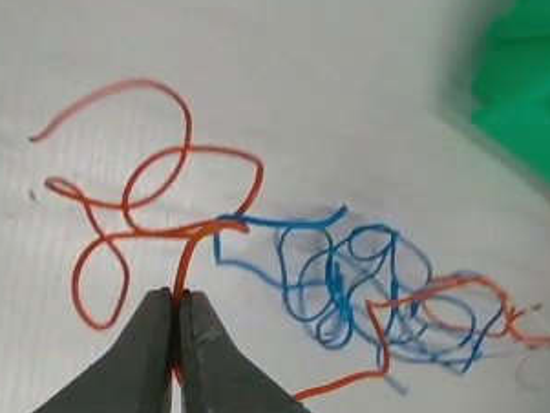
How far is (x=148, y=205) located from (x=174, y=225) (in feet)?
0.053

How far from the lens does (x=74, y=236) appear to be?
31.0 cm

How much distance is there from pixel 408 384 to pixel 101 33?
255 mm

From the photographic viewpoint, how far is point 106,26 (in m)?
0.305

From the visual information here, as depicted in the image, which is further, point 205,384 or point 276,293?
point 276,293

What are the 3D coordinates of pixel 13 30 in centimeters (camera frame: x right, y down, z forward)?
(-10.8, -7.3, 28.7)

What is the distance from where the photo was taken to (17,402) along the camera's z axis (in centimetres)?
30.8

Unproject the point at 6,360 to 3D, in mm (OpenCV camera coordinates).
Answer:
(-118, 68, 303)

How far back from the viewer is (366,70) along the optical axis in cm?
37.2

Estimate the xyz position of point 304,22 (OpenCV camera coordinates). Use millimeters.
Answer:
(13, -88, 351)

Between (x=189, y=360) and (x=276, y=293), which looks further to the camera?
(x=276, y=293)

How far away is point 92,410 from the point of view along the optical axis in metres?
0.082

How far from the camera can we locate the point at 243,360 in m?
0.102

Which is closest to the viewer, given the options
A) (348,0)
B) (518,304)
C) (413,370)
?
(348,0)

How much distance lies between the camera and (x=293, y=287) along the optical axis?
369 millimetres

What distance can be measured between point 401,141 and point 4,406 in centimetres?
23.8

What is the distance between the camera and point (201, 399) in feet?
0.286

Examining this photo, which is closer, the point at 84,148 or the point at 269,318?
the point at 84,148

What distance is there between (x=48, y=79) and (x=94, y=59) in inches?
0.86

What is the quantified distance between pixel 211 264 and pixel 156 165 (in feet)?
0.183

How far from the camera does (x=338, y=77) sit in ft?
1.196

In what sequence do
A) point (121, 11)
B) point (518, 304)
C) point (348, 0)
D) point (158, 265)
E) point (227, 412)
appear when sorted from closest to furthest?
1. point (227, 412)
2. point (121, 11)
3. point (158, 265)
4. point (348, 0)
5. point (518, 304)

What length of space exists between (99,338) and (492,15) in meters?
0.269
